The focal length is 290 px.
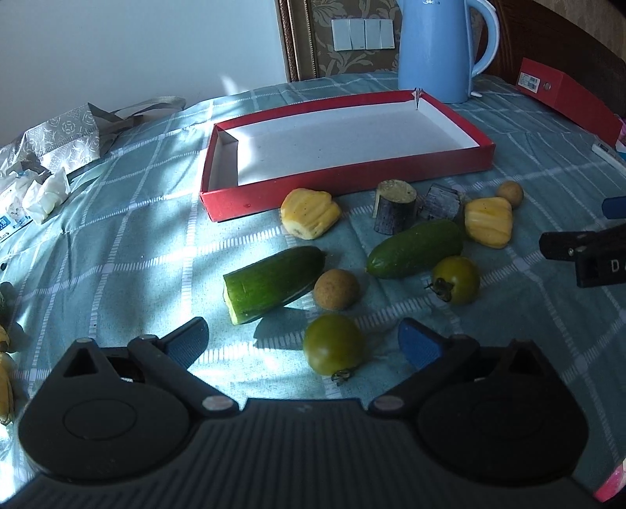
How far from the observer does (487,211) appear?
0.686ft

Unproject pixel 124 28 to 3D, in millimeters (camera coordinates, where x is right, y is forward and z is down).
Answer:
(-458, 473, -563)

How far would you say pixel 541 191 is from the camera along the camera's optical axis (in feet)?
0.838

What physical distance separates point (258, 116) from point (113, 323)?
320 millimetres

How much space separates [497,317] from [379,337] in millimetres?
88

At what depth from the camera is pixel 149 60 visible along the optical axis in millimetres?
561

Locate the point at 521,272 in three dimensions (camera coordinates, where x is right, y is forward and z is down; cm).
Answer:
(17.7, 18.8, 1.9)

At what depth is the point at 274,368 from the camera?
16.7cm

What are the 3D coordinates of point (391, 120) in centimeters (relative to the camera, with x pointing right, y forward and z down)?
(12.6, 37.6, -18.4)

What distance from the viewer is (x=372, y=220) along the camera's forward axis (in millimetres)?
248

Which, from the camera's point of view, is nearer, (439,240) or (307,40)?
(439,240)

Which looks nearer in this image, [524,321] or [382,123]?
[524,321]

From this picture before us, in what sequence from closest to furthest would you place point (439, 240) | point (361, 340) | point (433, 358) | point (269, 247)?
point (433, 358) < point (361, 340) < point (439, 240) < point (269, 247)

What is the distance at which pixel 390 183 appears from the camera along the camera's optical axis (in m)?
0.229

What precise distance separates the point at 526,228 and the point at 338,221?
18.6 centimetres

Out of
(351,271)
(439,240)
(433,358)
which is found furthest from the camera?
(351,271)

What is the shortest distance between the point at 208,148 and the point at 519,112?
58.9 cm

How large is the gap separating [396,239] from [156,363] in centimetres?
16.4

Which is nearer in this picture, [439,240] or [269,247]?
[439,240]

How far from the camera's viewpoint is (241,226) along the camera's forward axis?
0.859ft

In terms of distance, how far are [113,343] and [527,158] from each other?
51.5 cm

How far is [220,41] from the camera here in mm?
582

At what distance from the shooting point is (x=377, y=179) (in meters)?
0.262
